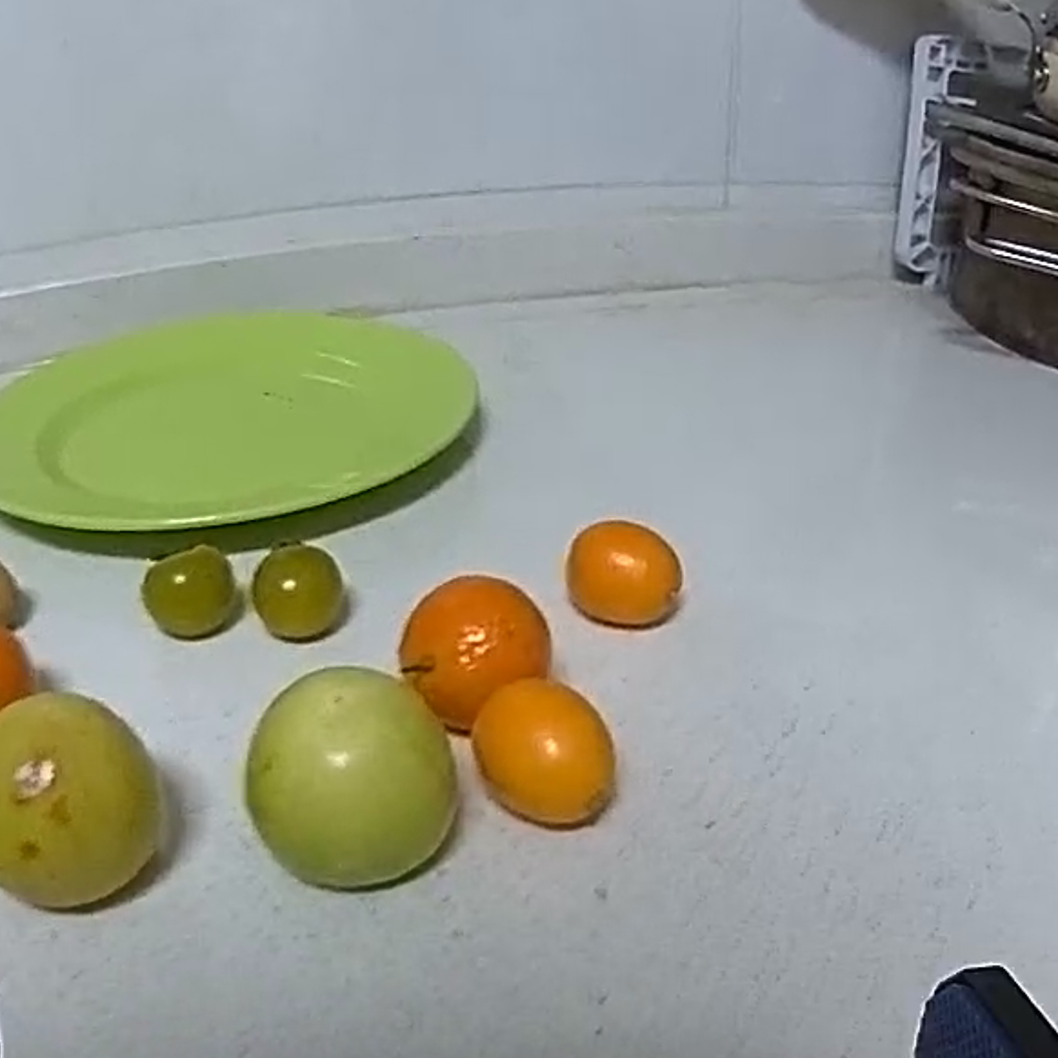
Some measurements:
For the large green round fruit at (353, 788) versus the green plate at (213, 419) in the camera frame, the vertical direction is down.
the large green round fruit at (353, 788) is the destination; in depth from the camera, the green plate at (213, 419) goes closer
